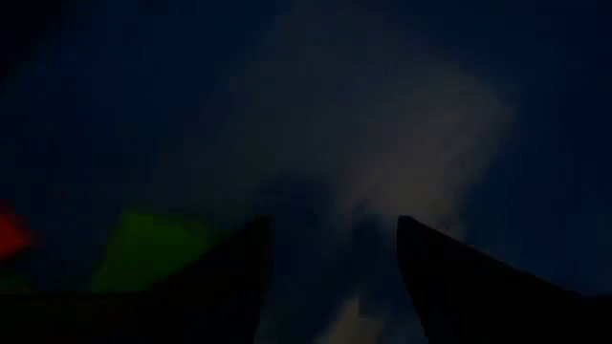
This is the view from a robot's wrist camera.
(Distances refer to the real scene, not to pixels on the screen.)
Going straight from the spot at pixel (363, 136) to the spot at pixel (396, 39) covers 4.7 centimetres.
The 3D distance between the spot at pixel (206, 169) and the spot at pixel (205, 185) comes to 0.7 centimetres.
Seen from the camera, the spot at pixel (205, 185) lies at a depth of 12.6 centimetres.
From the viewpoint of this photo, the spot at pixel (396, 39) is 13.7 centimetres away.
